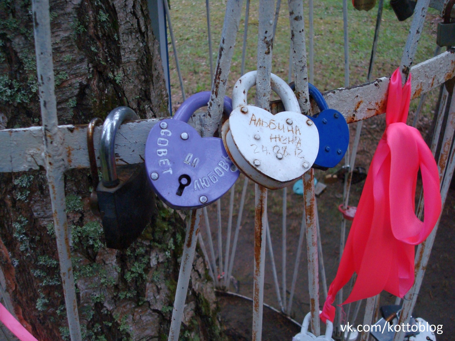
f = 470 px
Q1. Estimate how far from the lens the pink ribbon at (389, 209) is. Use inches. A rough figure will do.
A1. Around 18 inches.

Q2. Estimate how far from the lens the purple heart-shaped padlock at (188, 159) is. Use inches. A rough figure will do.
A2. Around 15 inches.

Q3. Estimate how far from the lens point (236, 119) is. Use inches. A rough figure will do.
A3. Around 15 inches.

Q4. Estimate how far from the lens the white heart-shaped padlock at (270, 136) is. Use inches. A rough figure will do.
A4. Around 15 inches.

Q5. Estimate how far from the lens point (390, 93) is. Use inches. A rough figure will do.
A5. Around 19 inches.

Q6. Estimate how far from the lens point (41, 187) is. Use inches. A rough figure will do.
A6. Around 21 inches.

